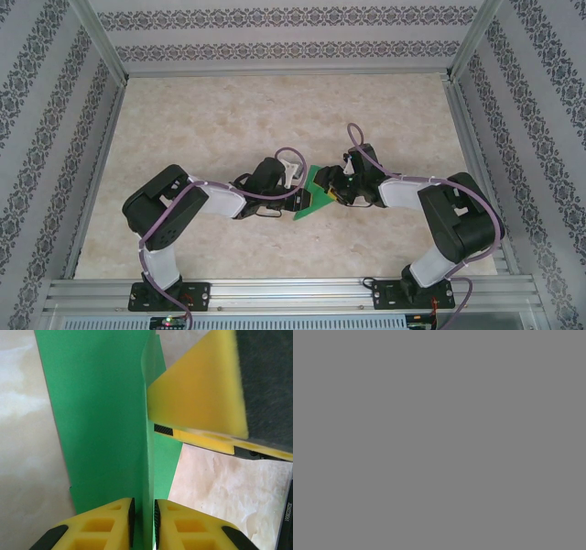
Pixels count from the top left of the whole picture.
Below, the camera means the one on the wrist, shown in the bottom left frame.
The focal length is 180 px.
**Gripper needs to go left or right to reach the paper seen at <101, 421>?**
Left

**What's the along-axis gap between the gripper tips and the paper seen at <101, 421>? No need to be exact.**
3 cm

